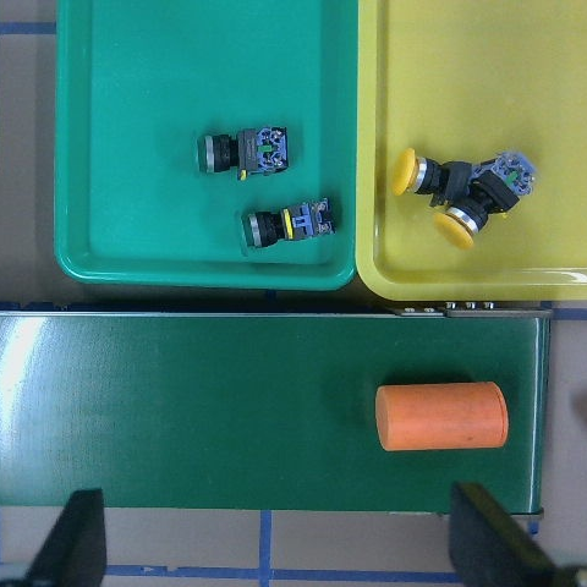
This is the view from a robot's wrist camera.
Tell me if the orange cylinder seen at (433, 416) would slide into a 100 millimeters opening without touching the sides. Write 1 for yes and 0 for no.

1

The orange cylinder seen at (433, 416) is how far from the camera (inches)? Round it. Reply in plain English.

The range from the camera to the orange cylinder seen at (433, 416) is 16 inches.

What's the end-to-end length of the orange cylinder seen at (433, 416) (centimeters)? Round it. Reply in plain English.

Measured end to end, the orange cylinder seen at (433, 416) is approximately 9 centimeters.

